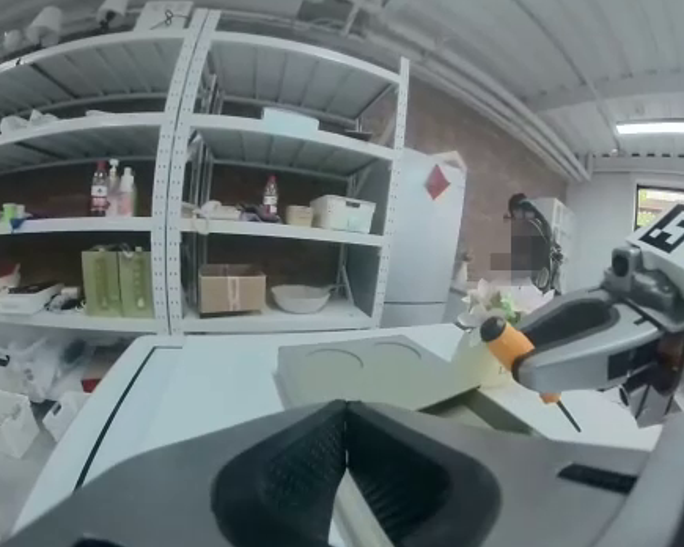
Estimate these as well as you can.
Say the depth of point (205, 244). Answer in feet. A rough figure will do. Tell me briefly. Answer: It's 4 feet away.
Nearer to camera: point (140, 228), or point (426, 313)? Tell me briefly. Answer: I'd say point (140, 228).
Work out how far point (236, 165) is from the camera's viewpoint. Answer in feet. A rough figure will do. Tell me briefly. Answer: 4 feet or so.
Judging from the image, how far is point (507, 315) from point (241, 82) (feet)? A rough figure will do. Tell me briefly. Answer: 5 feet
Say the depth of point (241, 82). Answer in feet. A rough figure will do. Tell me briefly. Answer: Estimated at 4 feet.
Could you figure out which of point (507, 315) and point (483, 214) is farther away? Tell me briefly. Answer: Point (483, 214) is further.
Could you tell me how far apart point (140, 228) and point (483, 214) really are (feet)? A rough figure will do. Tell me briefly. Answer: 9 feet or so.
